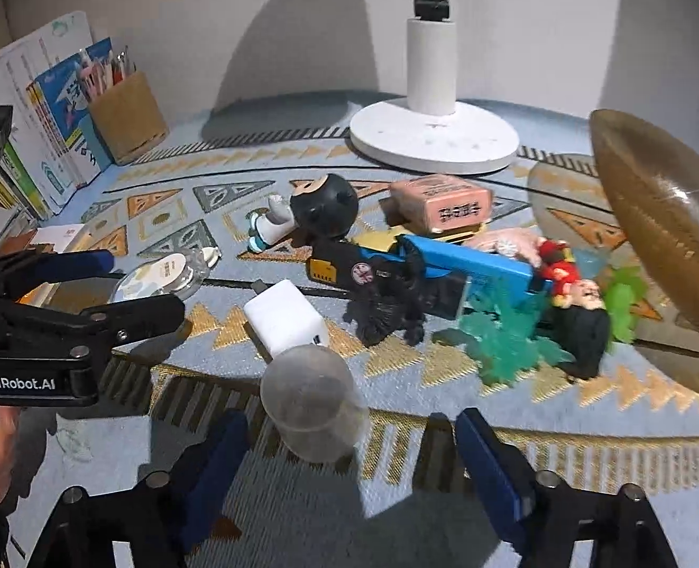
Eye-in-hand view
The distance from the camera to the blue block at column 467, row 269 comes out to 5.9 inches.
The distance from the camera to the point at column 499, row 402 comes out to 4.9 inches.
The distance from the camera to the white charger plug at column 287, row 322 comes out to 5.2 inches.
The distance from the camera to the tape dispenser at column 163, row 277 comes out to 6.9 inches.
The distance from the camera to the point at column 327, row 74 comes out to 13.6 inches.
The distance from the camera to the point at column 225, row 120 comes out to 15.0 inches.
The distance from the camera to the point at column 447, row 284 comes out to 5.7 inches.
